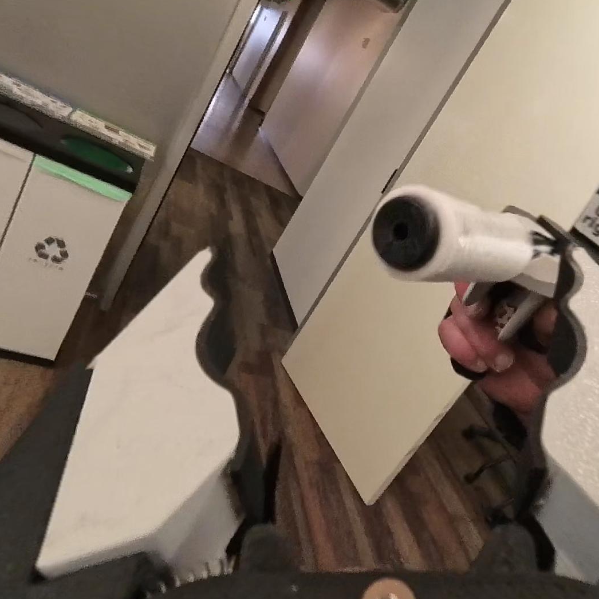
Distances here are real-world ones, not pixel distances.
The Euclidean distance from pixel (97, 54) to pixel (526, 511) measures two hundred eleven centimetres.
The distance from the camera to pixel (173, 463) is seven centimetres.
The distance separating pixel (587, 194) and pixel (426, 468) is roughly one hundred sixty-three centimetres.
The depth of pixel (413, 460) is two hundred forty centimetres.
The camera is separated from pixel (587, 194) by one hundred forty-one centimetres.
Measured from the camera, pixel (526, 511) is seven centimetres away.
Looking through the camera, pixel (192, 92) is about one hundred ninety-three centimetres away.
